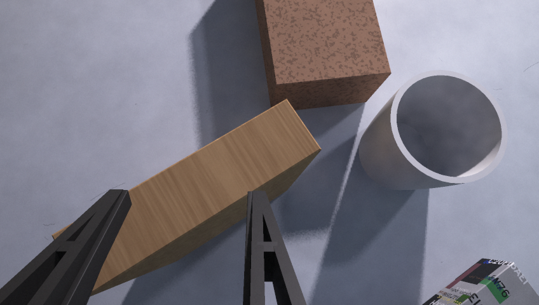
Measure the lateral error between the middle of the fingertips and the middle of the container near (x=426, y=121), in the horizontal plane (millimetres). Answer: 186
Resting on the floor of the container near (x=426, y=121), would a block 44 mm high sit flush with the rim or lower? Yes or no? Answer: yes
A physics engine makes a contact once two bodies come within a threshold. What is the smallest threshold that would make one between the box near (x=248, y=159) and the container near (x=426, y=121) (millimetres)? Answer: 79
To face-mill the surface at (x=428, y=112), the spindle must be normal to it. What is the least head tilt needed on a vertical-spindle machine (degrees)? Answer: 85
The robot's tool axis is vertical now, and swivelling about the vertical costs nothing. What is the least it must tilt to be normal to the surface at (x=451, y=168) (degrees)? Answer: 86
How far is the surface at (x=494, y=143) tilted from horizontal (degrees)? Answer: 89
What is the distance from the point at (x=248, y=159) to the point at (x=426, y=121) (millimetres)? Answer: 245
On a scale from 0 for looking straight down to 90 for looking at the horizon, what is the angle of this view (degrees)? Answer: 14
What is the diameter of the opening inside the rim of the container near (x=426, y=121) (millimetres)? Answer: 84
